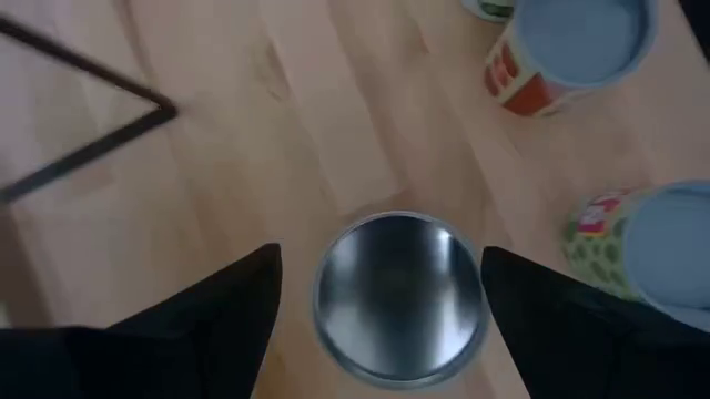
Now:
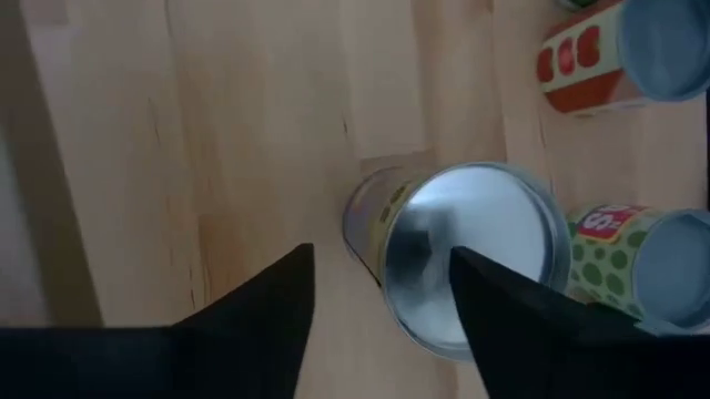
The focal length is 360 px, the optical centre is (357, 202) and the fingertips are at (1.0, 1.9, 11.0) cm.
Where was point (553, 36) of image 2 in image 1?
[489, 52]
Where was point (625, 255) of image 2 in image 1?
[614, 247]
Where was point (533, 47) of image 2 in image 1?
[476, 66]
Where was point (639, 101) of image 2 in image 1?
[579, 91]
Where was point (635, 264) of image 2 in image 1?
[623, 254]
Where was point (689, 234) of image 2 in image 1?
[686, 206]
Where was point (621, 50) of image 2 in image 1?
[530, 57]
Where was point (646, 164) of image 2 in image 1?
[646, 138]
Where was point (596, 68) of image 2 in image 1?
[521, 76]
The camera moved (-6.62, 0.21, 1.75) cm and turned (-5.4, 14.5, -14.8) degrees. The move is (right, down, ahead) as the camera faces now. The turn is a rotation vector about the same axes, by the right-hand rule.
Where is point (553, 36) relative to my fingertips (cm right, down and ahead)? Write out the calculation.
Match in image 1: (489, 52)
Lens distortion: small
With the camera's turn undone = (489, 52) rotated by (5.4, -14.5, 14.8) degrees = (433, 50)
Parallax in x = 433 - 553 = -120 px
Pixels from centre = 433 - 357 = 76 px
Depth = (focal length × move right - pixels from centre × move ahead) / parallax = (360 × (-6.62) - 76 × 1.75) / (-120) = (-2383.2 - 133) / (-120) = -2516.2 / (-120) = 21.0 cm
Right of the camera ≈ 11.6 cm
Down from the camera ≈ -9.8 cm
From the fingertips = (right, down, depth) - fingertips = (11.6, -9.8, 21.0) - (1.0, 1.9, 11.0) = (10.6, -11.7, 10.0) cm
Between the fingers? no
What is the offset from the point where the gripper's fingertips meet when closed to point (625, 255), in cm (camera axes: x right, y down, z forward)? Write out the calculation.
Match in image 1: (614, 247)
Lens distortion: small
With the camera's turn undone = (614, 247) rotated by (5.4, -14.5, 14.8) degrees = (481, 254)
Parallax in x = 481 - 625 = -144 px
Pixels from centre = 481 - 357 = 124 px
Depth = (focal length × move right - pixels from centre × move ahead) / parallax = (360 × (-6.62) - 124 × 1.75) / (-144) = (-2383.2 - 217) / (-144) = -2600.2 / (-144) = 18.1 cm
Right of the camera = (x - centre x) × depth / focal length = (625 - 357) × 18.1 / 360 = 13.5 cm
Down from the camera = (y - centre y) × depth / focal length = (255 - 202) × 18.1 / 360 = 2.7 cm
From the fingertips = (right, down, depth) - fingertips = (13.5, 2.7, 18.1) - (1.0, 1.9, 11.0) = (12.5, 0.8, 7.1) cm
Between the fingers? no
